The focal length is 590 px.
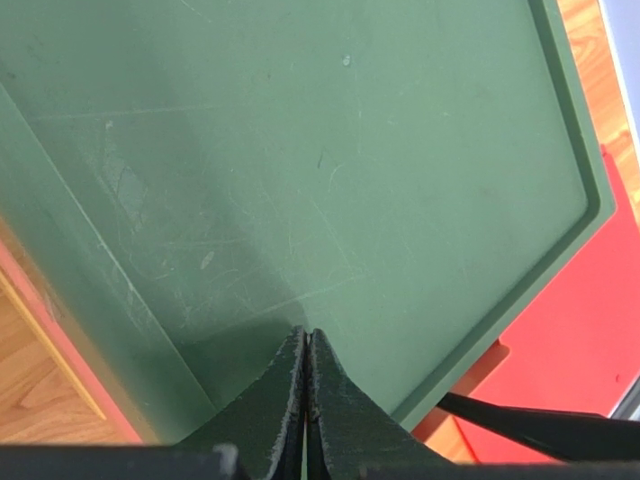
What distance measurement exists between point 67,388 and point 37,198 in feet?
0.74

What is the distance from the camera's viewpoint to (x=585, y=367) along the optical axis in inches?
23.29

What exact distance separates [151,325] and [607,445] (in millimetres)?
151

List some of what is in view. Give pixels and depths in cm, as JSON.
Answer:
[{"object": "box lid", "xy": [265, 140], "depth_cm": 16.0}]

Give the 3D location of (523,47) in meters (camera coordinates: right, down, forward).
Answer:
(0.072, -0.068, 0.212)

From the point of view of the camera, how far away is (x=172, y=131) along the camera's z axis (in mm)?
147

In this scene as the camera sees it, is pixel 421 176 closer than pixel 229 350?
No

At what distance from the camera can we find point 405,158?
0.18 metres

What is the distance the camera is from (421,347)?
0.608 feet

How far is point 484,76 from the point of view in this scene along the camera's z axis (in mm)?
202

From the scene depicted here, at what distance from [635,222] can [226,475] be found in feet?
2.31

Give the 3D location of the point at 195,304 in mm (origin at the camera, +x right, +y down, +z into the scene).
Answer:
(-32, 17, 148)

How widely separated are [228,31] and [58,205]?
6.4 cm

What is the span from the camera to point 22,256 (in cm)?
13.1

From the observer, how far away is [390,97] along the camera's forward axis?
0.597ft

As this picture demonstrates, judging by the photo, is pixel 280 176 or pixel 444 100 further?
pixel 444 100

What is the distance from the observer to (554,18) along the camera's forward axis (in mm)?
211

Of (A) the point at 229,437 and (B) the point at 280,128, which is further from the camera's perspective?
(B) the point at 280,128
